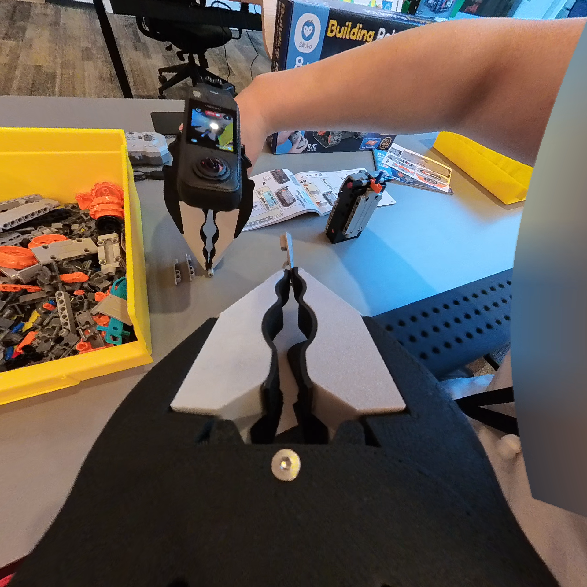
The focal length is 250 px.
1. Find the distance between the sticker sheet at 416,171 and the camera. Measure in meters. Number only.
0.60
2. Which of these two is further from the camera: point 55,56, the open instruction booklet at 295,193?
point 55,56
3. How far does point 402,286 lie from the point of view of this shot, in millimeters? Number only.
392
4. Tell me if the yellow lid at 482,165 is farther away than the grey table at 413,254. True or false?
True.
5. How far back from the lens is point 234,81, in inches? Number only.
97
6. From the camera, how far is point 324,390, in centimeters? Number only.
7
